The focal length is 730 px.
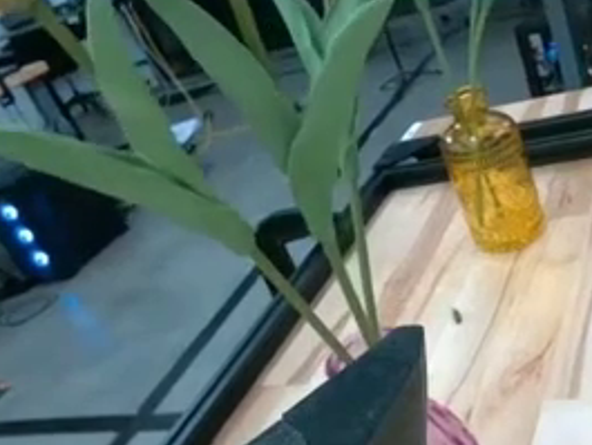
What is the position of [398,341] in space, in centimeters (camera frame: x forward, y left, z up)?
(10.0, -1.5, -1.7)

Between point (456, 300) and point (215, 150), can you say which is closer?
point (456, 300)

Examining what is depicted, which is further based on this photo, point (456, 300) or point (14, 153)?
point (456, 300)

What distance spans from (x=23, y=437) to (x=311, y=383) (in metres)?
2.238

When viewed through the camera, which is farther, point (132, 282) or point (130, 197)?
point (132, 282)

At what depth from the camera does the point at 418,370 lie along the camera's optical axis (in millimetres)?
91

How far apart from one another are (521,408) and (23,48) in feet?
14.015

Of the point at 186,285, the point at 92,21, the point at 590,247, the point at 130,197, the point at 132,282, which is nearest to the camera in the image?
the point at 92,21

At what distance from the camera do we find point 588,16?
6.818 feet

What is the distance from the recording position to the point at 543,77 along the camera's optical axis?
2548mm

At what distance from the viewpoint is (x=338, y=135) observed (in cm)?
23.0

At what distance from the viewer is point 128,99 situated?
0.225m

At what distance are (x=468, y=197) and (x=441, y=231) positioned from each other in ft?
0.275

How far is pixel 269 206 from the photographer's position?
3409 mm

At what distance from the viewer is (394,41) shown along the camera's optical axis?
5.133 m

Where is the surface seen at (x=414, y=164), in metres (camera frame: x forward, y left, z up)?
(0.767, -0.128, 0.062)

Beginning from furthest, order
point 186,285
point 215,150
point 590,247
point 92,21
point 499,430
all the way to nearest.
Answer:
1. point 215,150
2. point 186,285
3. point 590,247
4. point 499,430
5. point 92,21

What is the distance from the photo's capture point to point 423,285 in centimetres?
57.3

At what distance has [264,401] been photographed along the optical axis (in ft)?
1.727

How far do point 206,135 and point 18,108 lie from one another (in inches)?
51.90

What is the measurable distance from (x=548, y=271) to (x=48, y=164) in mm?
378

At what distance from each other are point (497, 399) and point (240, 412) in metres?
0.193

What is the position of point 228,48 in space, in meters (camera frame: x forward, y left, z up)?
(0.213, 0.017, 0.049)
